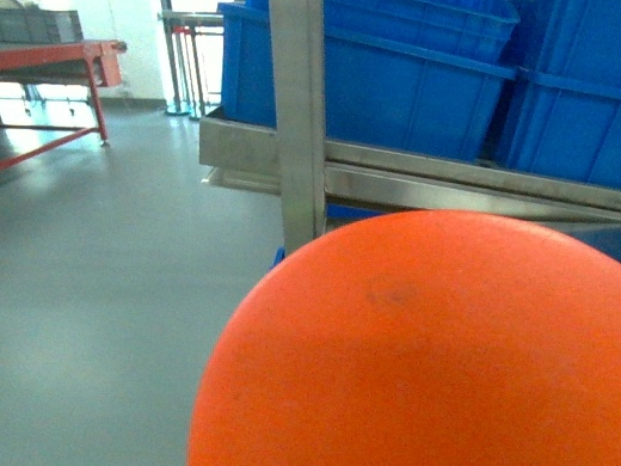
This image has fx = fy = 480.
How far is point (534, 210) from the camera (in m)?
0.743
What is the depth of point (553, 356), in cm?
6.7
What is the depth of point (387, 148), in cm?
74.7
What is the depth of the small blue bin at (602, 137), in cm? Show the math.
True span ~ 15.1 cm
Opposite edges: (594, 183), (611, 88)
Span in the image = sqrt((611 - 594)**2 + (183 - 88)**2) = 97 px
Depth = focal length * true span / span in the image = 480 * 15.1 / 97 = 74.7 cm
